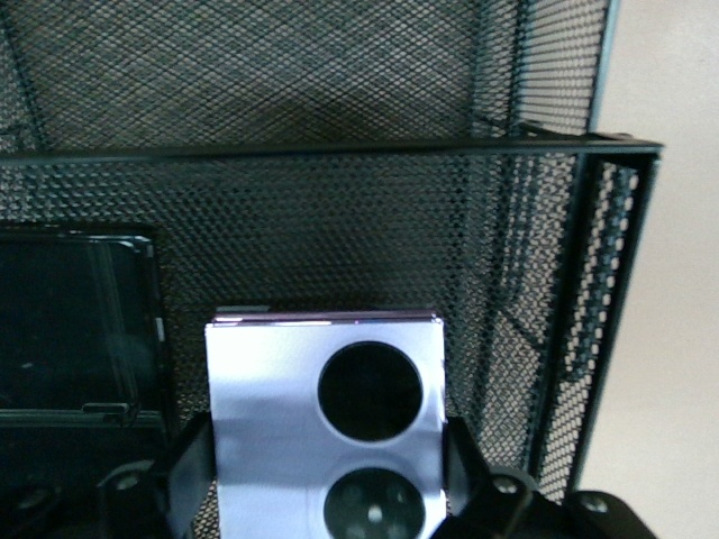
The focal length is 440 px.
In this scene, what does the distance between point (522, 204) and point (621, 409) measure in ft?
0.868

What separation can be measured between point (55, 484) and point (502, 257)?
210 mm

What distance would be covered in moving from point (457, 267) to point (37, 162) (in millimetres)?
225

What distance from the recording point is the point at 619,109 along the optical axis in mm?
261

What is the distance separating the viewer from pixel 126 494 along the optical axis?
0.104m

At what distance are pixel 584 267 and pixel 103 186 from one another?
0.233m

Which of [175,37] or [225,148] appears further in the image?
[175,37]

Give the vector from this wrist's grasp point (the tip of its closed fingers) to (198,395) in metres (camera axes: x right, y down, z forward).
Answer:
(-0.082, 0.011, 0.081)

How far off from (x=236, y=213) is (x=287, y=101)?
0.071m

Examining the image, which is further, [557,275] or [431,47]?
[431,47]

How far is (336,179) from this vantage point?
0.256 metres

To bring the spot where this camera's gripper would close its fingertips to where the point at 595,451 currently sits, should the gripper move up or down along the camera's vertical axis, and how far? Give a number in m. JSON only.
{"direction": "down", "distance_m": 0.096}

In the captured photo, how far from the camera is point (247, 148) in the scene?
0.109 meters

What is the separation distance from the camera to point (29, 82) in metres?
0.223

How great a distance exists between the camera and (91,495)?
0.165 m

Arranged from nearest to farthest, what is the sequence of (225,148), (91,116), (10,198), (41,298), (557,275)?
(225,148) → (41,298) → (557,275) → (10,198) → (91,116)

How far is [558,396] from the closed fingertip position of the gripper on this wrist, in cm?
9.1

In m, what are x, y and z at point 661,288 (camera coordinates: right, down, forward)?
(0.217, 0.012, 0.313)

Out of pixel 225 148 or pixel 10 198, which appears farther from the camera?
pixel 10 198

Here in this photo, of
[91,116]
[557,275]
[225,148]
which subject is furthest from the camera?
[91,116]

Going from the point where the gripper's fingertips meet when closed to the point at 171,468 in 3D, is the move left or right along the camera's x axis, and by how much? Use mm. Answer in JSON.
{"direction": "left", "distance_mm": 41}

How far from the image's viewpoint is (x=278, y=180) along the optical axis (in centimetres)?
25.2

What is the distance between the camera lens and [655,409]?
0.359 metres

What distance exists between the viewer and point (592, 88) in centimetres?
13.8

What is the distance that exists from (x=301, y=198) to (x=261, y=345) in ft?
0.455

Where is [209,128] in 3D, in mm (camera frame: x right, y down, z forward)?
(-85, -80, 241)

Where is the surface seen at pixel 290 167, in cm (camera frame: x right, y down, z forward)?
(-4.1, -6.0, 25.0)
